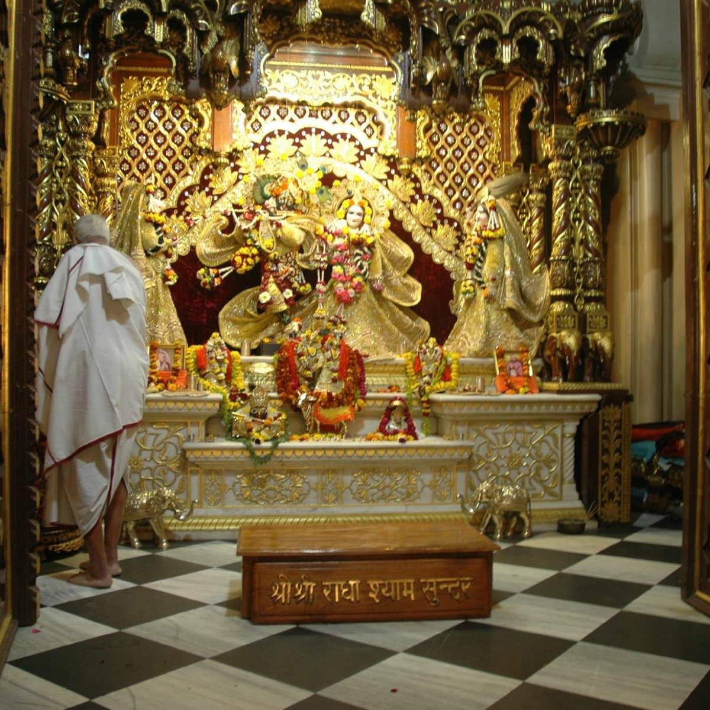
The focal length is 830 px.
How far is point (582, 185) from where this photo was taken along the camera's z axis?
21.1 ft

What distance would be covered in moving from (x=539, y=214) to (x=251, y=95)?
253 cm

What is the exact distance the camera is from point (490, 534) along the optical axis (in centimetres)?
561

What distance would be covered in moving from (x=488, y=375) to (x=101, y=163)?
138 inches

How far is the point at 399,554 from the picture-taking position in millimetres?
3609

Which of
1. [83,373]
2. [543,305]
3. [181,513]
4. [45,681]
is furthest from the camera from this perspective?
[543,305]

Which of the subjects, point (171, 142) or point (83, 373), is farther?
point (171, 142)

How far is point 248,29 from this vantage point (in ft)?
20.1

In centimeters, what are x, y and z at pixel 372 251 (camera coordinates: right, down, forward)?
(14, -84, 674)

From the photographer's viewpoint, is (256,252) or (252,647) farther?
(256,252)

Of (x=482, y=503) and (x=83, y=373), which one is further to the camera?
(x=482, y=503)

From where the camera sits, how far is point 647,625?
3639 millimetres

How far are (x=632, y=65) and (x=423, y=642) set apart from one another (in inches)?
229

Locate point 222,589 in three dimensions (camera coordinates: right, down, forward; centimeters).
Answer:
(-68, 119, 421)

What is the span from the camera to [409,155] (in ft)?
23.2

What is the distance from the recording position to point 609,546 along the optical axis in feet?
17.4

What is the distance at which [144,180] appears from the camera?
6730 mm

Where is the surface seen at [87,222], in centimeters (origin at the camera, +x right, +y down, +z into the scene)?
(-137, -68, 425)

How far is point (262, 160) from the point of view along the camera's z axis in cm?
689

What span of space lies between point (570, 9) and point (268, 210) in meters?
2.77

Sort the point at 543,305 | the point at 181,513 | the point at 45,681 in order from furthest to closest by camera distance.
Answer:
the point at 543,305 → the point at 181,513 → the point at 45,681

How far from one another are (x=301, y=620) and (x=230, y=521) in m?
1.94

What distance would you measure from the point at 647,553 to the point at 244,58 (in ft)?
14.9
